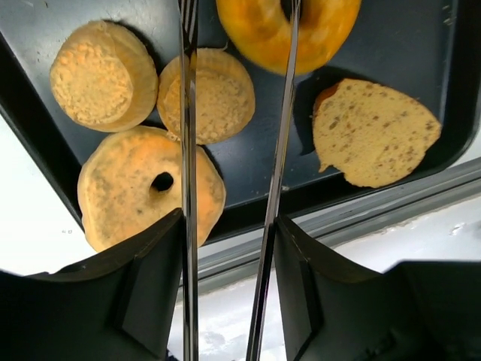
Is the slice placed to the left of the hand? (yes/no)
No.
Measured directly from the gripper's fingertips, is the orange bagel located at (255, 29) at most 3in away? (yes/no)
No.
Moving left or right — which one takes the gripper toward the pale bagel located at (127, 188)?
left
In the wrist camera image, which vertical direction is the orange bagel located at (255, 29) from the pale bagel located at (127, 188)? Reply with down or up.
up
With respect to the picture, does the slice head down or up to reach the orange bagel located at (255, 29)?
up
